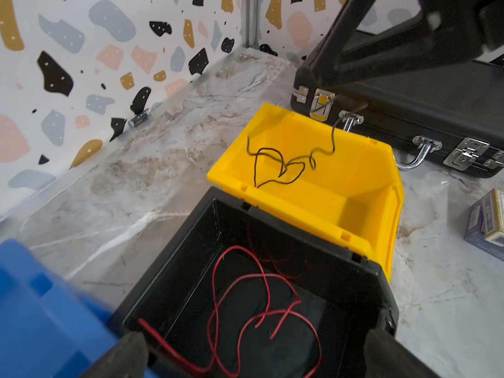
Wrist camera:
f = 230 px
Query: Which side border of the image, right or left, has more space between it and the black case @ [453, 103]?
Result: left
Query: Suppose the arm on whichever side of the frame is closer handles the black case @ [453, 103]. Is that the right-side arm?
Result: yes
